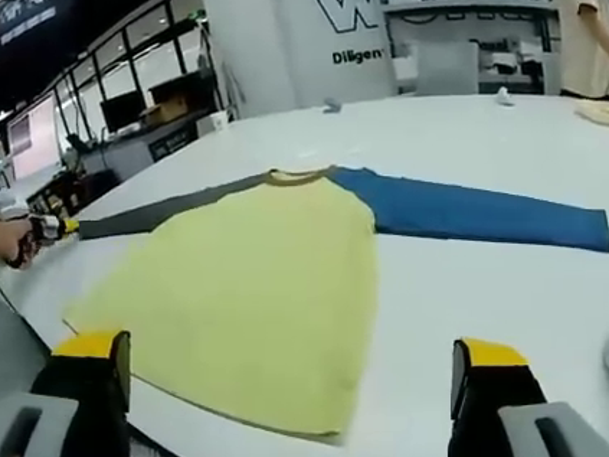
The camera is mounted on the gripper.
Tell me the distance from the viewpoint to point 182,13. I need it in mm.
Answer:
3009
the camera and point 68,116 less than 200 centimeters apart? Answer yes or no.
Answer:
No
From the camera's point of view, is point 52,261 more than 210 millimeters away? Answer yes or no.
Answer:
Yes
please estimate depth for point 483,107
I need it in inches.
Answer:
29.8
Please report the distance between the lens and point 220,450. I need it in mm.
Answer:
162
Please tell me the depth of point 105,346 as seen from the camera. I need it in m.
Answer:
0.080
